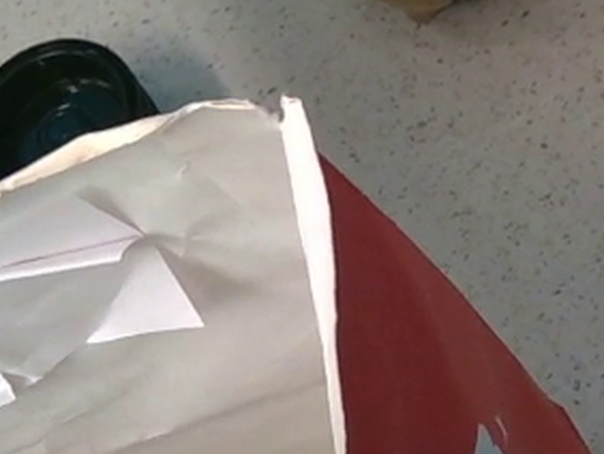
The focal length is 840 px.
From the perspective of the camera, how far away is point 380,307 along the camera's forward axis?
0.11 metres

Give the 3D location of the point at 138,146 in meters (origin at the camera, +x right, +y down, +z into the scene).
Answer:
(-0.022, -0.011, 0.117)

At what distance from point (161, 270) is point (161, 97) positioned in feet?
1.14

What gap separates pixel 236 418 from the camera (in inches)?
8.05

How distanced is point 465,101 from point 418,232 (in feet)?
0.25

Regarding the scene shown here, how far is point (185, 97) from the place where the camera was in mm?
475

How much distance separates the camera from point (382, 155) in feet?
1.42

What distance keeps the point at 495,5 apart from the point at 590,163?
10.7 centimetres

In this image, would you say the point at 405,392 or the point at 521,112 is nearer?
the point at 405,392

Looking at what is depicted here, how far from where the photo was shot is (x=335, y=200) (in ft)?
0.34

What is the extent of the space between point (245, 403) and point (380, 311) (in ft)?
0.33

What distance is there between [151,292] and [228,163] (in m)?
0.04

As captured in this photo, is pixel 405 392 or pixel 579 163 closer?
pixel 405 392

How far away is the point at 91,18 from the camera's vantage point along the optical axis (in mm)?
511

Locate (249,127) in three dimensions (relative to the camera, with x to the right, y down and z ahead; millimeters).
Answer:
(-7, -13, 110)

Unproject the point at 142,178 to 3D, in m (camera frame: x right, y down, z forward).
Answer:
(-0.023, -0.007, 0.123)

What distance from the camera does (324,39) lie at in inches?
18.52

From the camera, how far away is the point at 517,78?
0.43 m

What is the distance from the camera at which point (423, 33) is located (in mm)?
458
